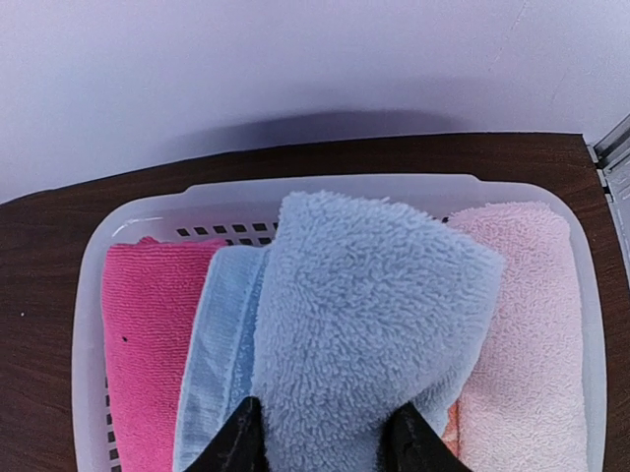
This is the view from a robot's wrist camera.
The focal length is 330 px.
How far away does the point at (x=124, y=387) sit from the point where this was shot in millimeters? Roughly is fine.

101 millimetres.

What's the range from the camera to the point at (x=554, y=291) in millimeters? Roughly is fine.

113 millimetres.

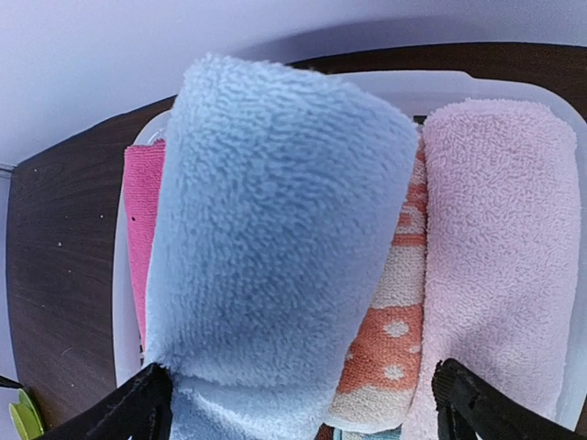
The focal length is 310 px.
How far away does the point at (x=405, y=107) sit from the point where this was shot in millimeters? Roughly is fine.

124 millimetres.

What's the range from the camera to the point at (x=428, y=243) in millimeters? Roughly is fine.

110 millimetres.

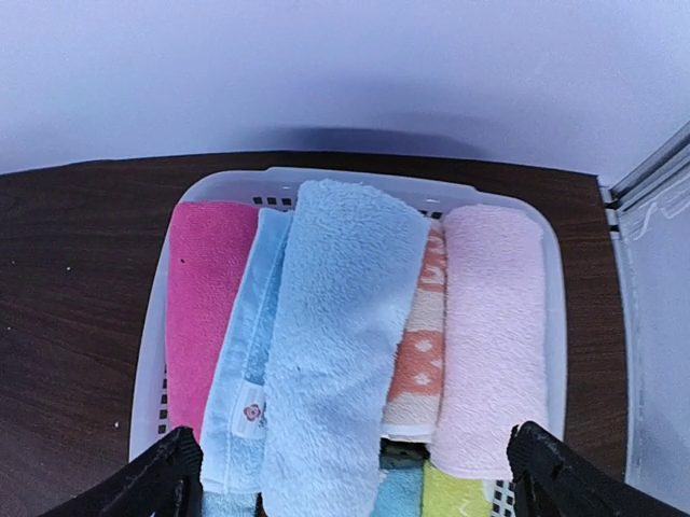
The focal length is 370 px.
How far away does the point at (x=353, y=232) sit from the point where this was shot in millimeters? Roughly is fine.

169 millimetres.

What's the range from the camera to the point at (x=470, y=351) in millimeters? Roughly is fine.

191 millimetres.

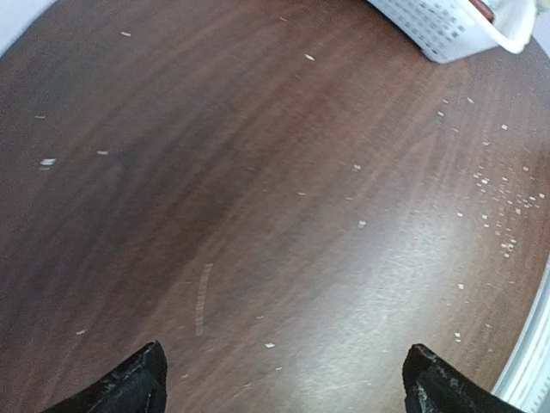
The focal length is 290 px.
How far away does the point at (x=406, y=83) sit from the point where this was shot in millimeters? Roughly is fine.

262 millimetres.

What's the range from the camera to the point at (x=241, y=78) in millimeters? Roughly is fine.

228 millimetres.

